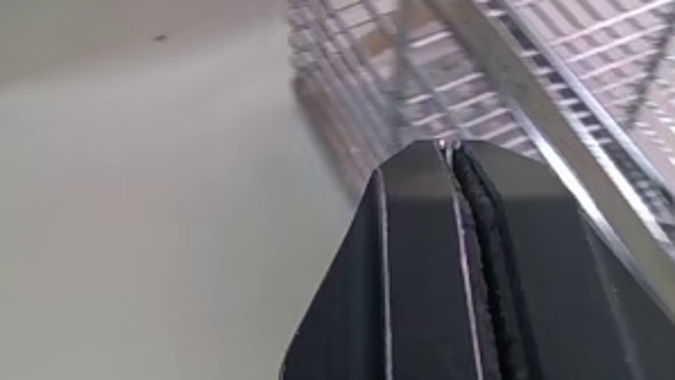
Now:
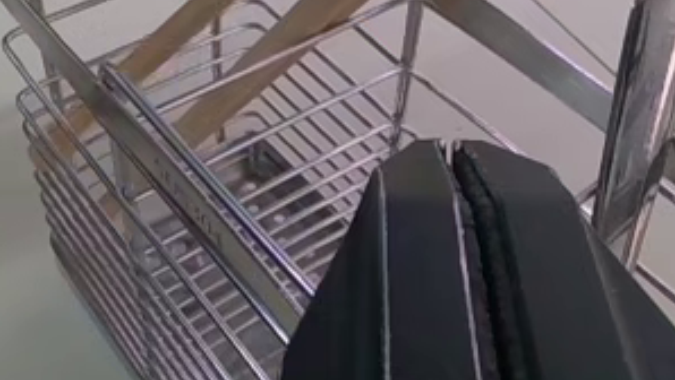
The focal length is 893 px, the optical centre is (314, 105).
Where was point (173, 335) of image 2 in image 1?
hidden
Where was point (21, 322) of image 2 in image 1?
[256, 160]
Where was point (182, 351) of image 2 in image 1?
hidden
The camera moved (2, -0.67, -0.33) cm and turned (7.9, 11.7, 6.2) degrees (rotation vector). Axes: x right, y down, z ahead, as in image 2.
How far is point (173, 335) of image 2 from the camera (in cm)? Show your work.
Same point in image 1: hidden, so can't triangulate
Estimated depth ≈ 22.9 cm
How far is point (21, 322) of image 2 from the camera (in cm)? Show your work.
Same point in image 1: (256, 160)
Lens distortion: small
Without the rotation = (256, 160) rotated by (-7.9, -11.7, -6.2) degrees = (79, 306)
Disparity in x = 79 - 21 = 58 px
Pixels from centre = 79 - 314 = -235 px
Depth = (focal length * move right - pixels from centre * move ahead) / disparity = (893 * 2 - (-235) * (-0.33)) / 58 = (1786 - 77.55) / 58 = 1708.45 / 58 = 29.5 cm
